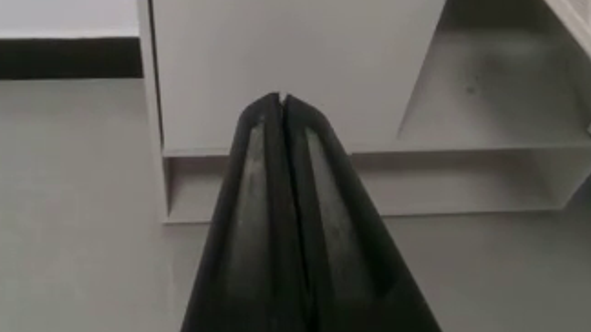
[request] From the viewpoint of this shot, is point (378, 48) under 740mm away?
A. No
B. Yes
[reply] B
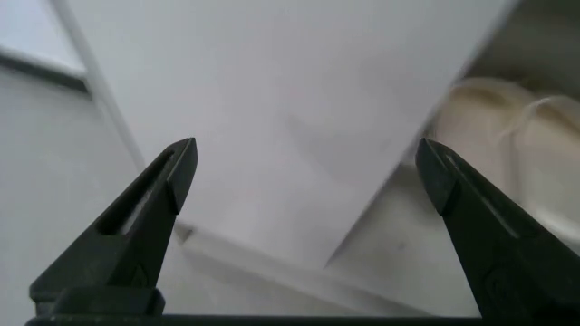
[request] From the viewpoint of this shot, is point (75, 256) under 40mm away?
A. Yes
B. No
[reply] B
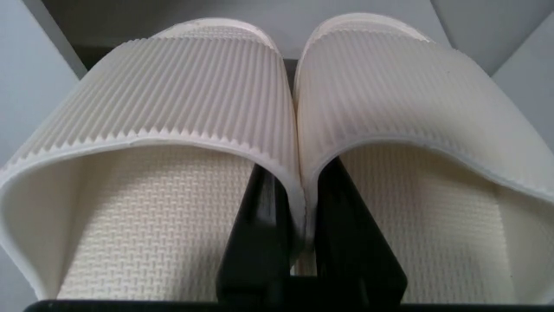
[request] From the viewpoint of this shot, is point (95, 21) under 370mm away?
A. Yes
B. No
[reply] A
